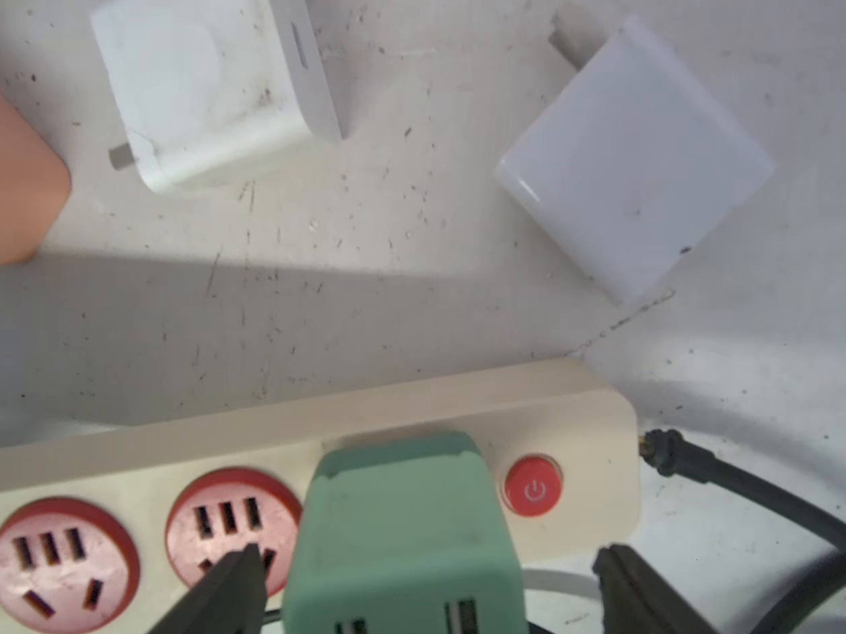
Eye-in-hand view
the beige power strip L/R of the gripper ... Right
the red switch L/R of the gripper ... Right
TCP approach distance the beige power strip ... 3 centimetres
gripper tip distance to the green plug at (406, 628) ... 2 centimetres
